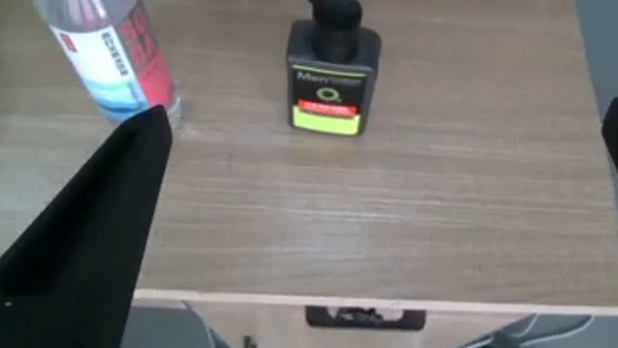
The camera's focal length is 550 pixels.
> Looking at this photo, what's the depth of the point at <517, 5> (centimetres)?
About 52.2 cm.
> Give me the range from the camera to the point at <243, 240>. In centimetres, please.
Looks like 42.9 cm.
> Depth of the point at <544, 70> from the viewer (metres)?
Depth: 0.494 m.
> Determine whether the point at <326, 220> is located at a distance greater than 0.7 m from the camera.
Nope
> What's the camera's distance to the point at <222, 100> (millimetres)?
474 mm or so.
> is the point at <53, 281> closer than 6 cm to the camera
Nope
